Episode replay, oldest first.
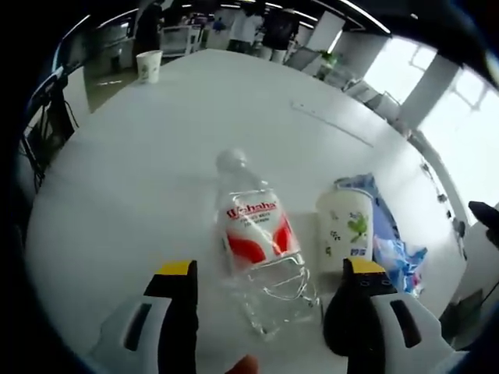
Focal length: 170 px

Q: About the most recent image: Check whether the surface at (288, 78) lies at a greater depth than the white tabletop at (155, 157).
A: Yes.
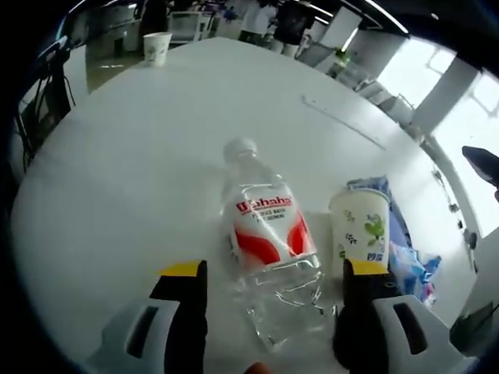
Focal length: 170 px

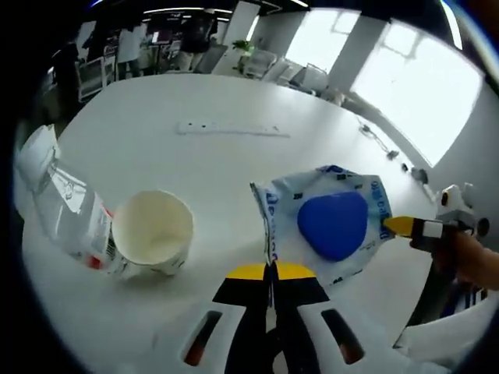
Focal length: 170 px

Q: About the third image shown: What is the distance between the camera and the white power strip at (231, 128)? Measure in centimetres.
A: 37.1 cm.
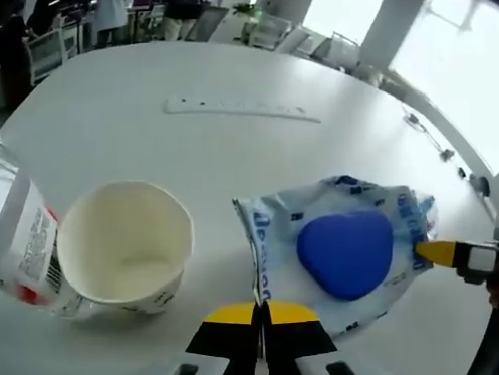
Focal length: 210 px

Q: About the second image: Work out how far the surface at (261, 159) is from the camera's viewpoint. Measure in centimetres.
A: 20.9 cm.
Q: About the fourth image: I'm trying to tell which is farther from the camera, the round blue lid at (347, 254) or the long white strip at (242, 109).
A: The long white strip.
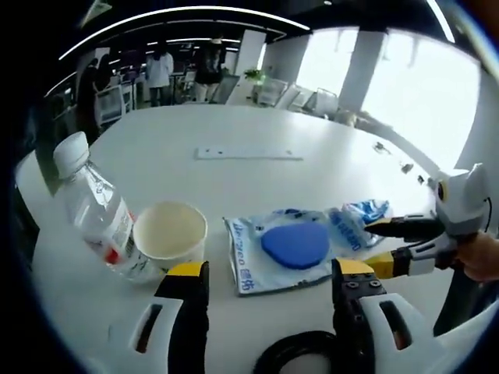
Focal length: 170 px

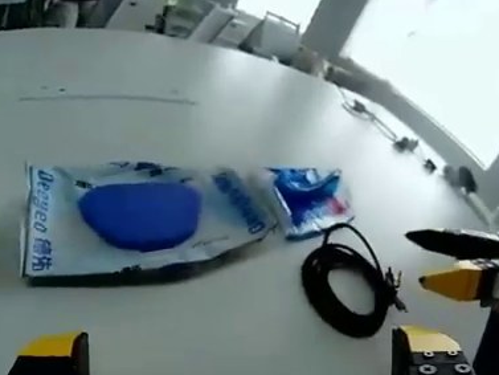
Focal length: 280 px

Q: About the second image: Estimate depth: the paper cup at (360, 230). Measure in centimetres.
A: 12.2 cm.
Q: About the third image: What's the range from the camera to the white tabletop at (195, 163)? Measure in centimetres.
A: 26.7 cm.
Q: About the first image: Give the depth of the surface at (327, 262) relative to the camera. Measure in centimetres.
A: 13.7 cm.
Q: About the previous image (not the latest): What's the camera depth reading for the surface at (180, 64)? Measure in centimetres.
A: 212.0 cm.
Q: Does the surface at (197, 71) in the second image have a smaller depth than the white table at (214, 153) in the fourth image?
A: No.
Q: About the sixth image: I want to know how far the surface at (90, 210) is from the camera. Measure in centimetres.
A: 20.0 cm.
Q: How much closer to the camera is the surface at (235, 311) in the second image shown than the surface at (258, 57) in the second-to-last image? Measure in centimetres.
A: 384.6 cm.
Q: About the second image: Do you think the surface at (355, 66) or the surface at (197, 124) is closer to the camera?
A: The surface at (197, 124).
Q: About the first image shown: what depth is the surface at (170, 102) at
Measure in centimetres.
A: 24.7 cm.
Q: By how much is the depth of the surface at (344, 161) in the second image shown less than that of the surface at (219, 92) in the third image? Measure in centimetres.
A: 25.2 cm.
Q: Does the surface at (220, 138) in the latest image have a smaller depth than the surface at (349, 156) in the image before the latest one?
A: Yes.
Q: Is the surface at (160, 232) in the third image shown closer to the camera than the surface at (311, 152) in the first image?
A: Yes.
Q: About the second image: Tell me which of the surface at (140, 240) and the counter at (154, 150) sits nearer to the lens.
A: The surface at (140, 240).
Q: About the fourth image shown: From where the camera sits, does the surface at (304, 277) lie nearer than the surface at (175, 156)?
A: Yes.
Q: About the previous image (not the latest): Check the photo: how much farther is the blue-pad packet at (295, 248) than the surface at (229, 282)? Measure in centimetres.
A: 4.5 cm.
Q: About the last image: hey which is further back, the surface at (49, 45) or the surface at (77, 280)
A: The surface at (49, 45).
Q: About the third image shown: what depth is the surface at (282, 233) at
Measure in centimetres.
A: 13.4 cm.
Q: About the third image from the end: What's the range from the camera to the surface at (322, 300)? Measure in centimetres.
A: 13.2 cm.
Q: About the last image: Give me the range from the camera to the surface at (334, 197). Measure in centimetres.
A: 38.0 cm.
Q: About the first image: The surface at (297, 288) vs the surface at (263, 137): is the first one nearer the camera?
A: Yes.
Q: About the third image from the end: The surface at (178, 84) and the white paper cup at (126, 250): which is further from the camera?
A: The surface at (178, 84).
